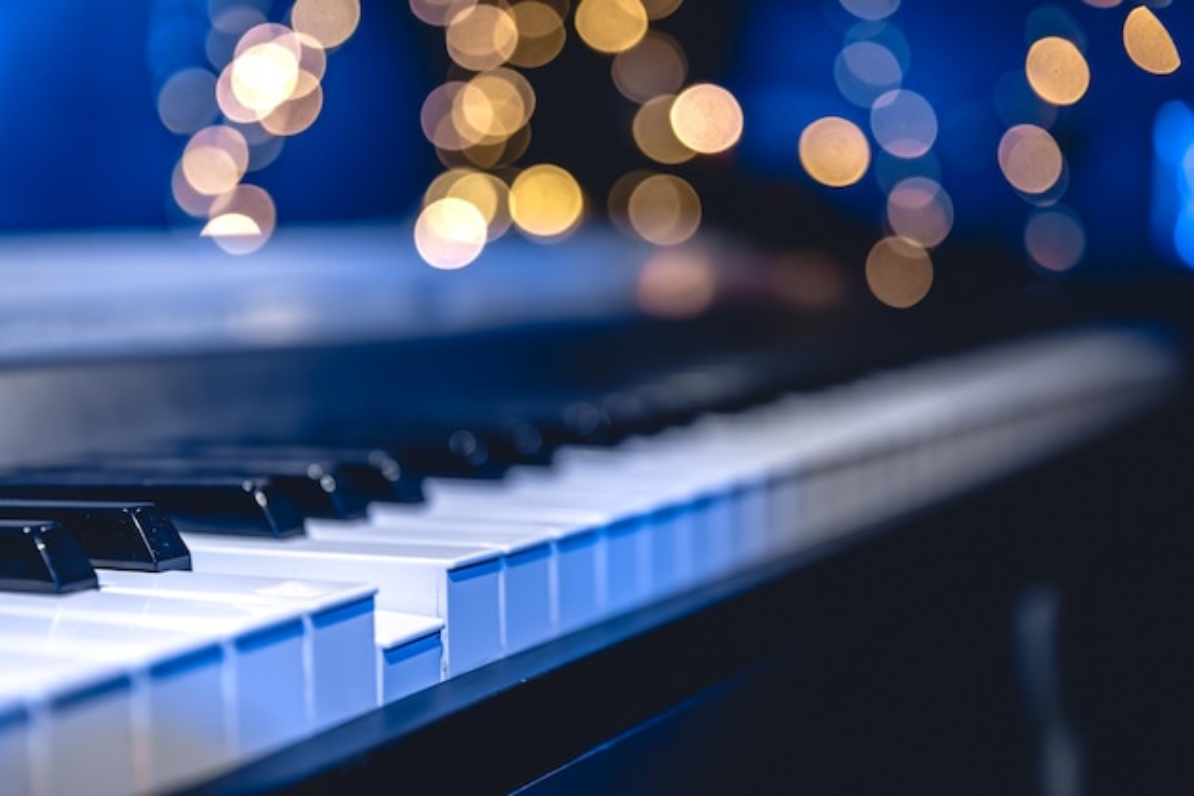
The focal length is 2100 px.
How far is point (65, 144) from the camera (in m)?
0.64
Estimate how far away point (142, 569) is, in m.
0.42
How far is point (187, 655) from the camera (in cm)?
36.8
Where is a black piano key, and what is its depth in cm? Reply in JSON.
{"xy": [277, 470], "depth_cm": 49.1}
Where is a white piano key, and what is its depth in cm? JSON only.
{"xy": [393, 579], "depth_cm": 43.4}
